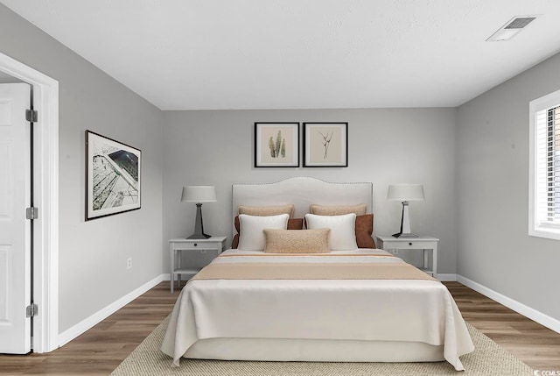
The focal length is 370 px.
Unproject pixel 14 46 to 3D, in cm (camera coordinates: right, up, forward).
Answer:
(-179, 95, 252)

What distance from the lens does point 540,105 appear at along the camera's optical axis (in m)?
3.51

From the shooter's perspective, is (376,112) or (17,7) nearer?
(17,7)

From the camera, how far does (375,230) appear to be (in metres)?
5.25

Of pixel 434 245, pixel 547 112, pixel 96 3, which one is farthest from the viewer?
pixel 434 245

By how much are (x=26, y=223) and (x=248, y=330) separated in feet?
6.13

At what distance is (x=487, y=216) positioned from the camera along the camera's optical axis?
4.43 m

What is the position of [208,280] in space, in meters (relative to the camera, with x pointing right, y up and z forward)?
(-0.55, -0.72, 2.88)

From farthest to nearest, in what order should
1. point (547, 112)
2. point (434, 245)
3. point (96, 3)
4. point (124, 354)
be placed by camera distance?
point (434, 245), point (547, 112), point (124, 354), point (96, 3)

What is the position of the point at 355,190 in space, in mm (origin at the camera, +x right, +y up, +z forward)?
(1053, -37, 5188)

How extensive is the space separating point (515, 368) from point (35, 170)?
3.79 metres

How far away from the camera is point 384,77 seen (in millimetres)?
3881

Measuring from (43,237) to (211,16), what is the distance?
2.07 meters

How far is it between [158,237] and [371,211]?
2997 millimetres

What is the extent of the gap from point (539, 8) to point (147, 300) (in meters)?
4.52

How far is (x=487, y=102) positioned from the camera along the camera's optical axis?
4.43 metres

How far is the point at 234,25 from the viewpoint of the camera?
2.67 meters

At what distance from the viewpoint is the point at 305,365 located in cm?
271

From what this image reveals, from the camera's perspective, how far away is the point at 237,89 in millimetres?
4324

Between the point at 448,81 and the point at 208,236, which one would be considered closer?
the point at 448,81

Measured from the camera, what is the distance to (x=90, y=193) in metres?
3.43

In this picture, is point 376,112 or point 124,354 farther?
point 376,112

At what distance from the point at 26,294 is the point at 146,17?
2241mm
